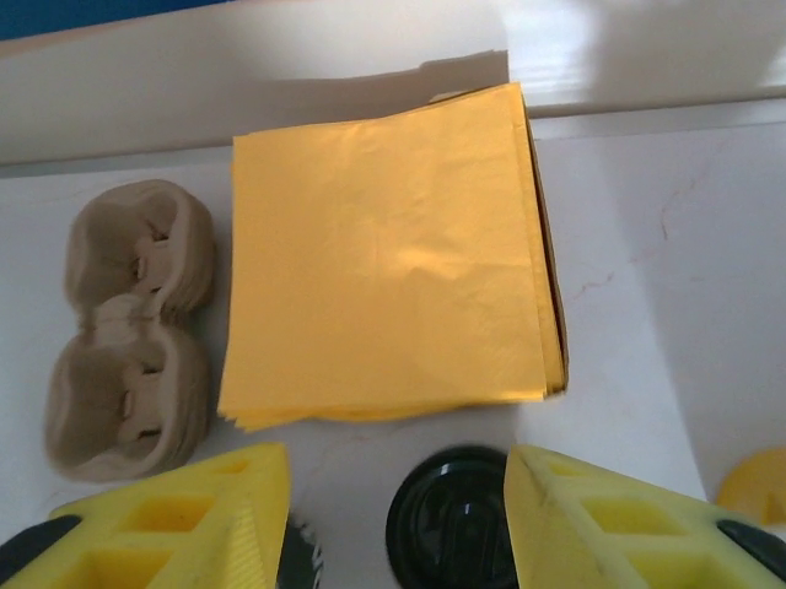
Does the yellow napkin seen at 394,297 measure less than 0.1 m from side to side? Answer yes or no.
no
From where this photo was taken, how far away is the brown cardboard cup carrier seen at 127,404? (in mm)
approximately 358 mm
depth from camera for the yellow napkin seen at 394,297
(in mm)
approximately 305 mm
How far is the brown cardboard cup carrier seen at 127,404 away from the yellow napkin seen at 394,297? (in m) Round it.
approximately 0.22 m
